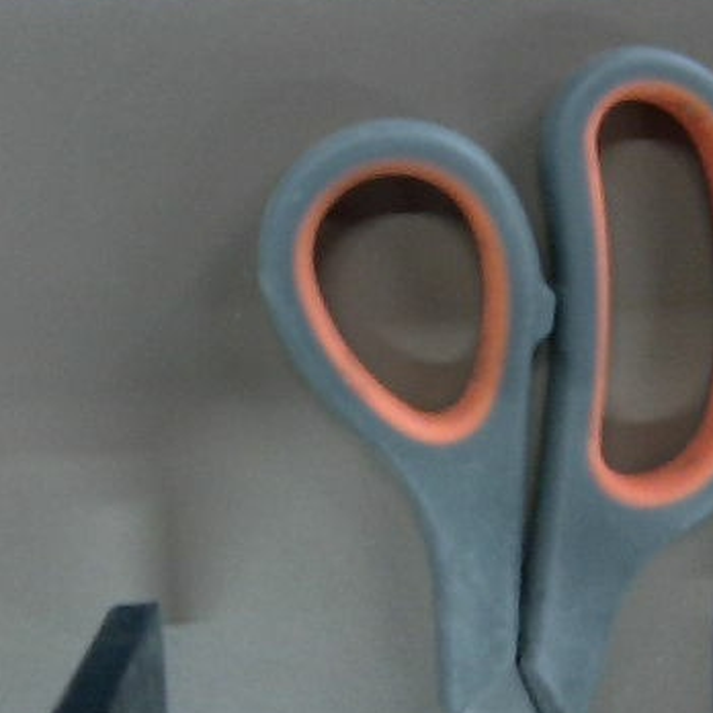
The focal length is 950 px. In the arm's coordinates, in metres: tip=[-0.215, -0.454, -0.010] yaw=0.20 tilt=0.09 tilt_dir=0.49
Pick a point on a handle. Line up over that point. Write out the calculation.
Handle: pixel (607, 517)
Going straight down, the gripper lands at: (433, 626)
Gap right in the image ≈ 0.025 m
Gap up in the image ≈ 0.022 m
Image right, in the arm's axes = (cos(yaw), sin(yaw)) = (cos(0.20), sin(0.20)) = (0.980, 0.199)
Image up, in the arm's axes = (-sin(yaw), cos(yaw)) = (-0.199, 0.980)
Move = gap right × image right + gap up × image up = 0.025 × (0.980, 0.199) + 0.022 × (-0.199, 0.980) = (0.020, 0.027) m
Goal = tip + move = (-0.215, -0.454) + (0.020, 0.027) = (-0.195, -0.427) m
Length of the move = √(0.020² + 0.027²) = 0.034 m
Already lined up (within 0.02 m)? 0.034 ≥ 0.02, so no
